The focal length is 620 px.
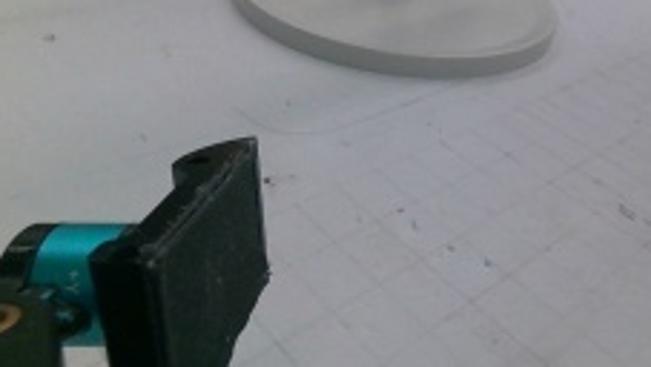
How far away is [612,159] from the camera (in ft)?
0.90

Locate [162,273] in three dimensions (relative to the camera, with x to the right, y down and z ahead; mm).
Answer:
(-17, 10, 71)

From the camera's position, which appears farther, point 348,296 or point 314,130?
point 314,130

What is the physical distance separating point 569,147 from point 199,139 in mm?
165

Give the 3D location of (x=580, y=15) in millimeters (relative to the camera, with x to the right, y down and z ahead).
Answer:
(181, -119, 416)

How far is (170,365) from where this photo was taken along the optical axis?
74mm

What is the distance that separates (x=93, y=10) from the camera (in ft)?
1.16

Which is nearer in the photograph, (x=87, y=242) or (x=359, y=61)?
(x=87, y=242)

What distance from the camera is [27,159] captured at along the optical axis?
248 millimetres

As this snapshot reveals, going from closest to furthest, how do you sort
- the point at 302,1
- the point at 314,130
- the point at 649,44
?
1. the point at 314,130
2. the point at 302,1
3. the point at 649,44

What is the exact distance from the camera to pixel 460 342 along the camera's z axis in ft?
0.62

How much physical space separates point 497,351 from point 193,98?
0.17 meters

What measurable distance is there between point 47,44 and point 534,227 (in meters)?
0.24

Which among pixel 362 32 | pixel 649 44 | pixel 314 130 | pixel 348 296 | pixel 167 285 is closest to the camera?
pixel 167 285

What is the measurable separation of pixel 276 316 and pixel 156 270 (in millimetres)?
129

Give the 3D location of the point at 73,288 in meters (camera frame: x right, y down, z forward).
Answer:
(-0.029, 0.012, 0.080)

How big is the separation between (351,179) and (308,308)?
2.68 inches

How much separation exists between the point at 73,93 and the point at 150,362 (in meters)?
0.24

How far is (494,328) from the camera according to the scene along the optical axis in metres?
0.20

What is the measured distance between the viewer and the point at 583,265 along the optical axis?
21.8 cm

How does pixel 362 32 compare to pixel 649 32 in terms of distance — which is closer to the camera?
pixel 362 32

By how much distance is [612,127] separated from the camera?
0.30m

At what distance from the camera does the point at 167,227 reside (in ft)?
0.25
